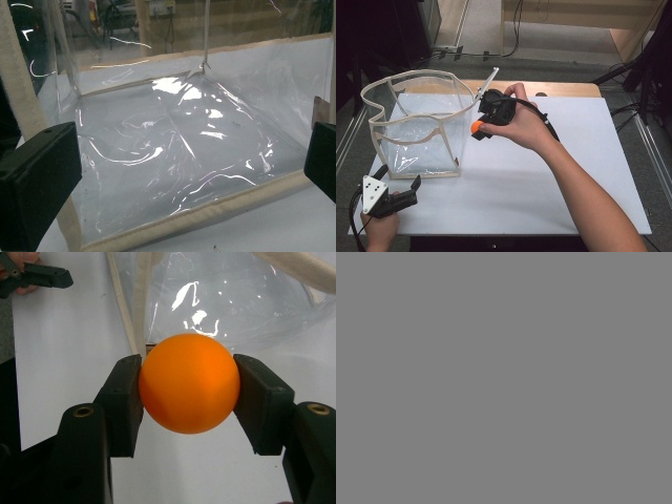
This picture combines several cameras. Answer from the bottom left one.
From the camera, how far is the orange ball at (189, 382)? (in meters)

about 0.087 meters

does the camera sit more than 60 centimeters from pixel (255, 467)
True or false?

false

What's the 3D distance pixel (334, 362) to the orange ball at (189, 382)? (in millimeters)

about 275 millimeters

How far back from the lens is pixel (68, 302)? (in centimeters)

about 31.9 centimeters

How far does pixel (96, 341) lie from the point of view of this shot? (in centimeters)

about 30.3 centimeters

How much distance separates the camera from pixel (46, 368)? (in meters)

about 0.299 meters

